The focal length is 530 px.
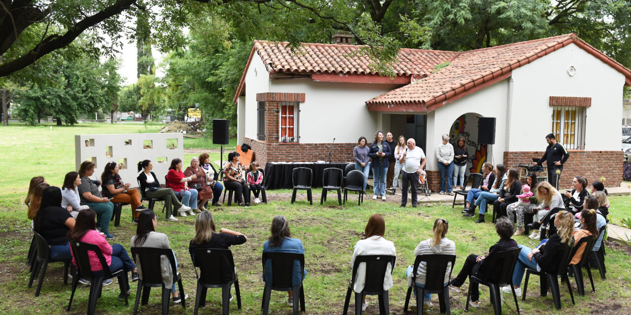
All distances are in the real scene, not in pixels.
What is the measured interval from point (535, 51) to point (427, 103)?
3.49 metres

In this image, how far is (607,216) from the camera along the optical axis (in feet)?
27.9

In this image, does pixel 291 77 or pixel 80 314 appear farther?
pixel 291 77

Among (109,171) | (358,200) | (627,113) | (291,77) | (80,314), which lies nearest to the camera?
(80,314)

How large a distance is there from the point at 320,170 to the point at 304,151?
1.09 metres

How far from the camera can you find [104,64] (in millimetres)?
53938

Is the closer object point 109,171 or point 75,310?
point 75,310

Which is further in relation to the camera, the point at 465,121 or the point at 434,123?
the point at 465,121

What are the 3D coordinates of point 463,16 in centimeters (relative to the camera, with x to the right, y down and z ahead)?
(584, -557, 2088)

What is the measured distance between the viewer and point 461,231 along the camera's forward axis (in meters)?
9.49

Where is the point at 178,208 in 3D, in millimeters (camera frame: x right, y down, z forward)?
(-2703, 1008, 10461)

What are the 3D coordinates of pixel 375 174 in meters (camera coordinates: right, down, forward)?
(1.47, 0.43, 12.99)

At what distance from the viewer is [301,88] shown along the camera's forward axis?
608 inches

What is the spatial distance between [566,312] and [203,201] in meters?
7.51

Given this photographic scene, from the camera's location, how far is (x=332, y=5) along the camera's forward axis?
33.5 ft

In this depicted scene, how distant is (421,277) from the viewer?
5.36 metres

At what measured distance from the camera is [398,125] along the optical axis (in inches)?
663

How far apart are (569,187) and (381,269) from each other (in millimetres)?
11056

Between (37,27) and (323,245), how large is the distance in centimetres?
960

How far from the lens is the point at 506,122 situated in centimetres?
1395

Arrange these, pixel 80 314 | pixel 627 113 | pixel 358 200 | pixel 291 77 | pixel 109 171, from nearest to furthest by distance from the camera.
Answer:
pixel 80 314
pixel 109 171
pixel 358 200
pixel 291 77
pixel 627 113

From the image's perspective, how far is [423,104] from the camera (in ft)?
42.7

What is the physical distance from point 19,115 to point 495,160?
53678 millimetres
